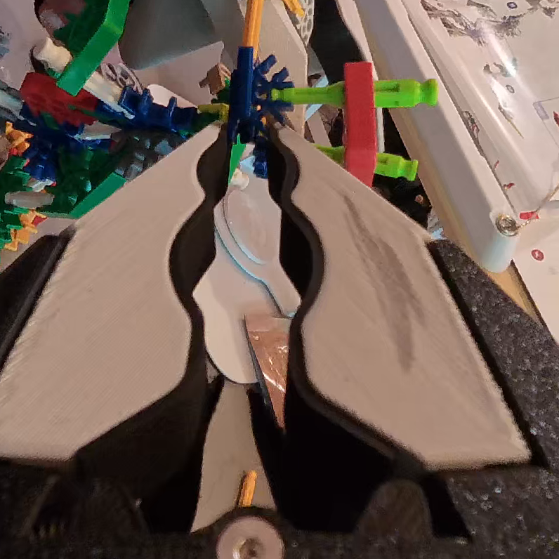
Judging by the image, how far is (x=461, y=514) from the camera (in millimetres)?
65

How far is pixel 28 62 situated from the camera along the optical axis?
29.9 cm

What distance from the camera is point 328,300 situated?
0.086 meters

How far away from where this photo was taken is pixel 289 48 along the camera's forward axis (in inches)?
5.79
